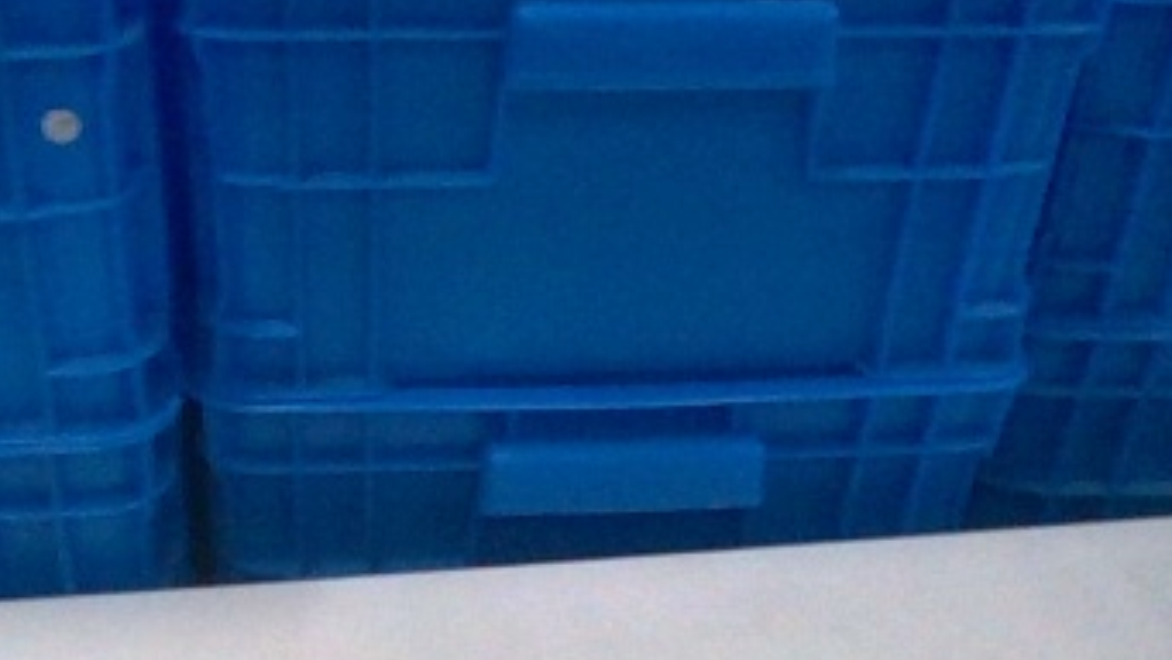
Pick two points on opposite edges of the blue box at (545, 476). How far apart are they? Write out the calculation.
Real size: about 29.6 cm
Edge pixels: (209, 492), (981, 456)
Apparent size = sqrt((981 - 209)^2 + (492 - 456)^2) = 773 px
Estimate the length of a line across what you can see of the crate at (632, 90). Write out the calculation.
Real size: about 30.1 cm
Edge pixels: (178, 105), (1075, 76)
Apparent size = sqrt((1075 - 178)^2 + (105 - 76)^2) = 897 px
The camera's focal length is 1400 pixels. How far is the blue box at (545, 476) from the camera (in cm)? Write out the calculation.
Distance from the camera = focal length * real size / apparent size = 1400 * 29.6 / 773 = 53.6 cm
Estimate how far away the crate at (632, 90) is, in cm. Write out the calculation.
Distance from the camera = focal length * real size / apparent size = 1400 * 30.1 / 897 = 47.0 cm
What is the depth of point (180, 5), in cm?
43.1
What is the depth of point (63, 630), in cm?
46.6
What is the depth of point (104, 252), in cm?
44.0
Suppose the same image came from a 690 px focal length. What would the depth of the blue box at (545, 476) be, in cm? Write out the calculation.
Distance from the camera = focal length * real size / apparent size = 690 * 29.6 / 773 = 26.4 cm
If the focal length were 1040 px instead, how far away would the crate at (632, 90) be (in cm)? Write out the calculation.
Distance from the camera = focal length * real size / apparent size = 1040 * 30.1 / 897 = 34.9 cm
